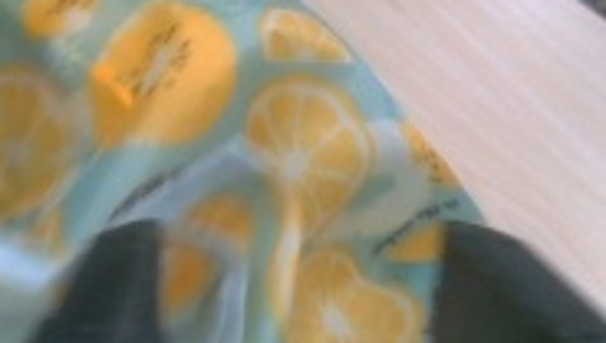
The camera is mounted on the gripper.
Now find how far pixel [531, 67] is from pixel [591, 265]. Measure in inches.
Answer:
5.1 inches
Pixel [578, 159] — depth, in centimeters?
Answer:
35.8 centimeters
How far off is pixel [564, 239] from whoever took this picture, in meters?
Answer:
0.322 meters
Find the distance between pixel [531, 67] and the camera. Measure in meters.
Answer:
0.402 meters
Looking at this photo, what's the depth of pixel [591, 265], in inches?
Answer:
12.4 inches
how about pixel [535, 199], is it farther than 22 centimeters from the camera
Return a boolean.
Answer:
true
